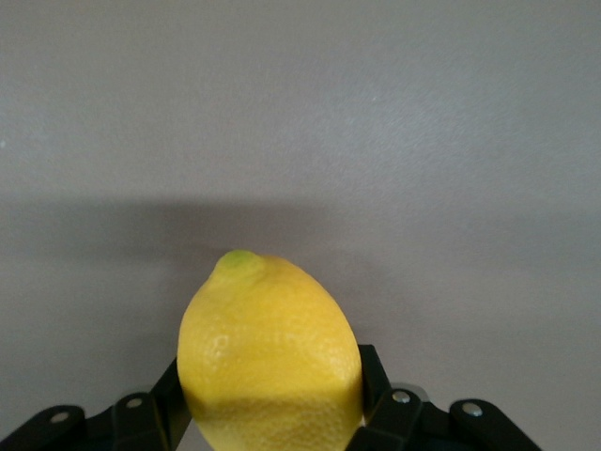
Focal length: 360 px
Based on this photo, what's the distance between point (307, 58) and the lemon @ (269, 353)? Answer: They're about 131 millimetres apart.
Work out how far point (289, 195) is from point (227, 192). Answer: 30 millimetres or so.
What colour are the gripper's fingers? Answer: Black
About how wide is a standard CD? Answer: A standard CD is about 12 cm across.
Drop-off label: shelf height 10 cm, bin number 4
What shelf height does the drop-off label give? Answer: The label gives a shelf height of 10 cm.
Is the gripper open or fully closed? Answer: Open, with a lemon between the fingers
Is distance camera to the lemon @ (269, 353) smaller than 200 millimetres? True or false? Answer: true
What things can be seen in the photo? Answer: A lemon, black gripper fingers and a plain grey surface
